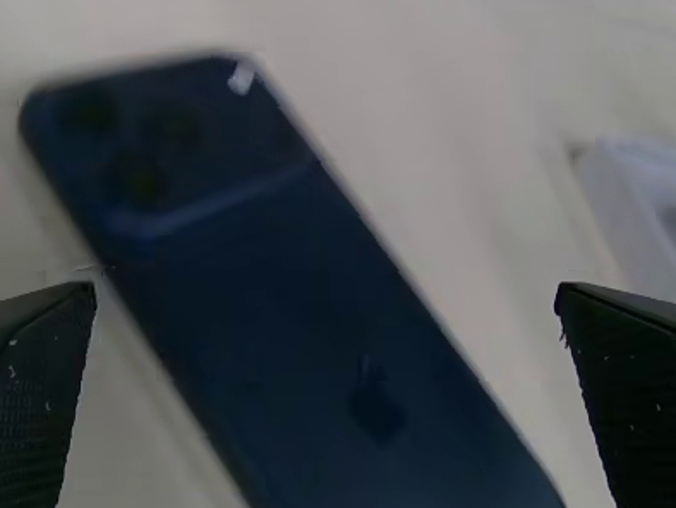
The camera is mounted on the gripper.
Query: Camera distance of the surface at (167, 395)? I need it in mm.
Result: 141 millimeters
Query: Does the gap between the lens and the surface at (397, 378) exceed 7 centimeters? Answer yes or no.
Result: Yes
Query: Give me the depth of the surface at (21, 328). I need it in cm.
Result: 7.3 centimeters
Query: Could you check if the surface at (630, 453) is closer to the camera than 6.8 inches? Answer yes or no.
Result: Yes
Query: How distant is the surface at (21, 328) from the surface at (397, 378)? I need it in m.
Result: 0.115 meters
